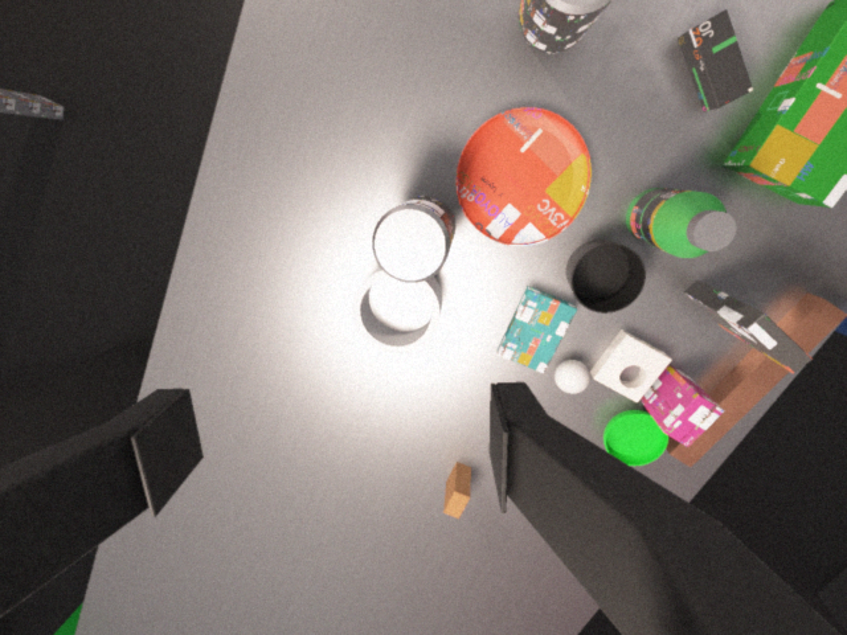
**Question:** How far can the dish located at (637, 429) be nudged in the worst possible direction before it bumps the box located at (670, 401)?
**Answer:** about 0.6 centimeters

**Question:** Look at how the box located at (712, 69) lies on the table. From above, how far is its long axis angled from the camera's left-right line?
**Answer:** about 61 deg

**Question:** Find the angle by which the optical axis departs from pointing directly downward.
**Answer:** about 19 deg

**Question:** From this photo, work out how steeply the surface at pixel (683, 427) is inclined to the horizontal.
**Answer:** about 0 deg

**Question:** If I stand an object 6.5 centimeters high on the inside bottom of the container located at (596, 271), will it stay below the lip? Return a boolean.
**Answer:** false

